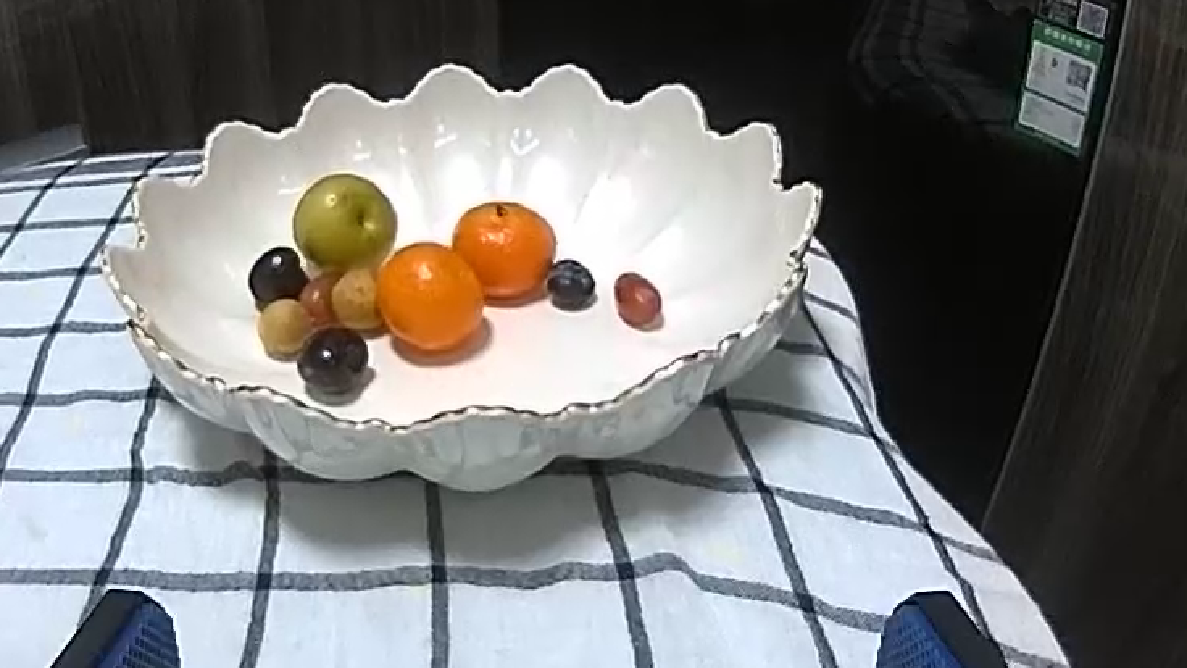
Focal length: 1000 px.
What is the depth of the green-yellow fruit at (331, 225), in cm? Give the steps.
Real size ≈ 4.7 cm
Edge pixels: (294, 235), (394, 210)
Size in the image = √((394 - 294)² + (235 - 210)²) = 103 px
Distance = focal length × real size / size in the image = 1000 × 4.7 / 103 = 45.6 cm
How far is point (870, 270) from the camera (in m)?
0.650
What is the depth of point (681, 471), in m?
0.351
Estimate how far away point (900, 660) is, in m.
0.103
